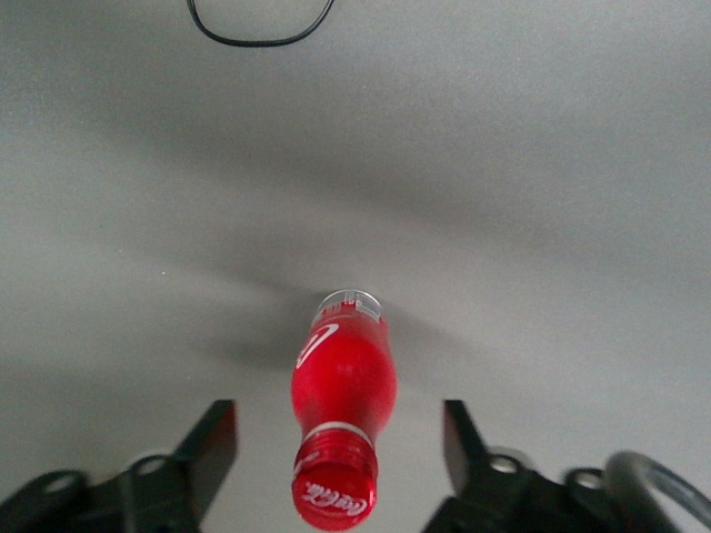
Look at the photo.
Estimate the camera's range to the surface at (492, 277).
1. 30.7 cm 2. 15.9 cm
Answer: 1. 30.7 cm
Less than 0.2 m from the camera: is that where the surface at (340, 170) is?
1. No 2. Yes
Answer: 1. No
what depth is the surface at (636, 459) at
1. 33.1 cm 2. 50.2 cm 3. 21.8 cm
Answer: 1. 33.1 cm
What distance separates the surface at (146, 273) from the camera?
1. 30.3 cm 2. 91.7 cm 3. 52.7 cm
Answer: 1. 30.3 cm
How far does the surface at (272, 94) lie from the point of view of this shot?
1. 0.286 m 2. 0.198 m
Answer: 1. 0.286 m
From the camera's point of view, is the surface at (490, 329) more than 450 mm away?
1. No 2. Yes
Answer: 1. No
